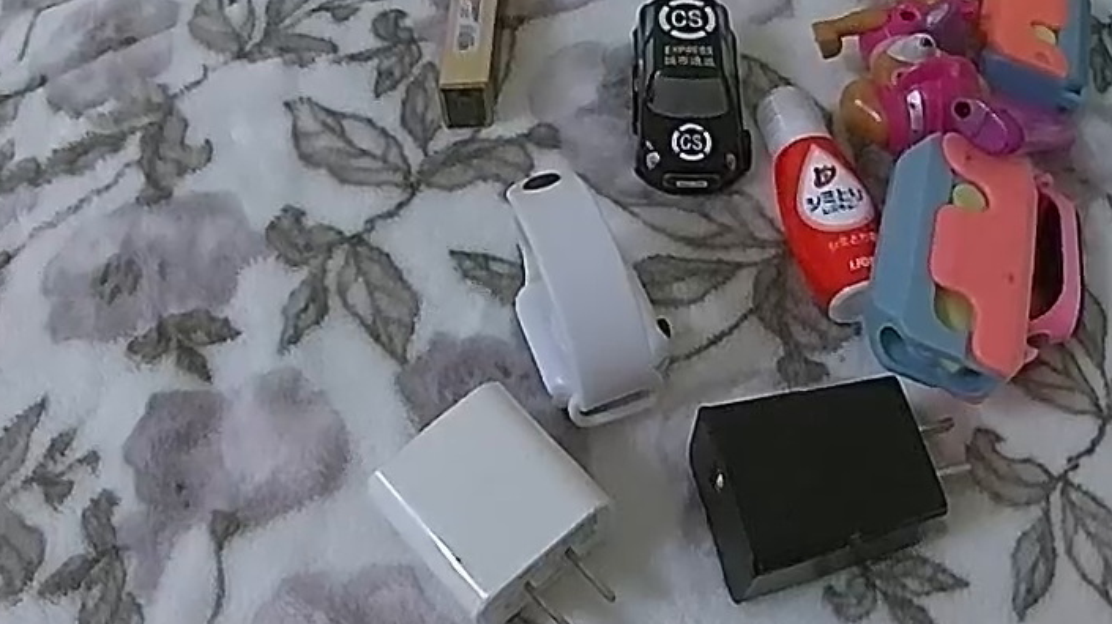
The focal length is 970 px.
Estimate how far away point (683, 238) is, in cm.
27.7
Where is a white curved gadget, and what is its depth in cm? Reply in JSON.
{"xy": [595, 334], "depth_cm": 22.4}
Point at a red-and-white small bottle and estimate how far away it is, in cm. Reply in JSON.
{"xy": [832, 221], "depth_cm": 25.4}
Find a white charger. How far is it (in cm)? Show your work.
Pixel: (481, 490)
Edge pixels: (443, 581), (576, 464)
Size in the image = √((576 - 443)² + (581 - 464)²) = 177 px
Actual size ≈ 4.0 cm
Depth = focal length × actual size / size in the image = 970 × 4.0 / 177 = 21.9 cm
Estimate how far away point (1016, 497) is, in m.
0.237
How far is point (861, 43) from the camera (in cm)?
28.7
